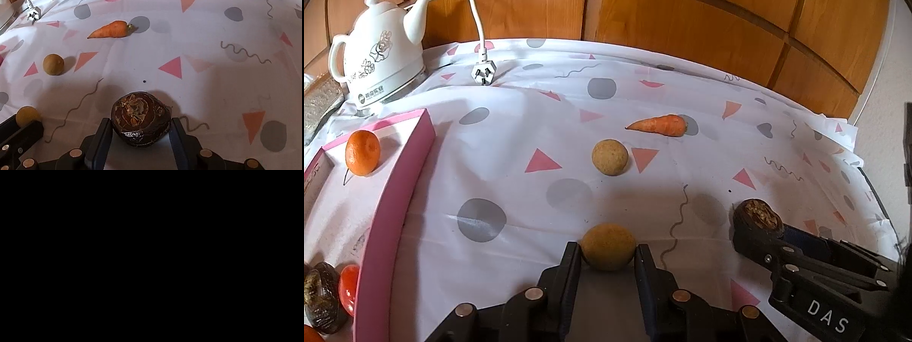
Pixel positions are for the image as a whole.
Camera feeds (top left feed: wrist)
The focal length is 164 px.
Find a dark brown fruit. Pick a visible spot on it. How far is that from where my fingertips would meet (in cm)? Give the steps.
Where the fingertips would meet: pixel (141, 123), depth ≈ 12.9 cm
Dark brown fruit: pixel (140, 119), depth ≈ 10.7 cm
Forward = object depth − fingertip depth = 10.7 − 12.9 = -2.2 cm
Right of the fingertips ≈ -0.1 cm
Down from the fingertips ≈ -0.9 cm
Total distance = √(forward² + right² + down²) = √((-2.2)² + (-0.1)² + (-0.9)²) = 2.4 cm
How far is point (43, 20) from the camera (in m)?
0.254
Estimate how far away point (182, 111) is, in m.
0.131
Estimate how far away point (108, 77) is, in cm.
16.4
